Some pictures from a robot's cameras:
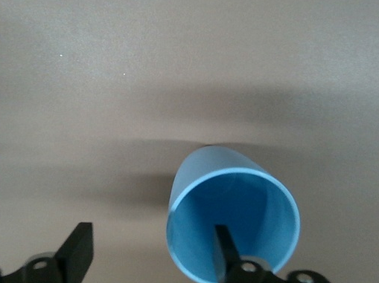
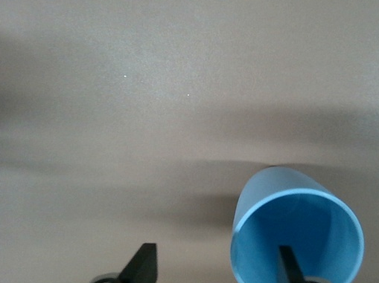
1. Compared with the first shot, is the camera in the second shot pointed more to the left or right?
left
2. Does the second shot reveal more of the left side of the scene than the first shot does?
yes
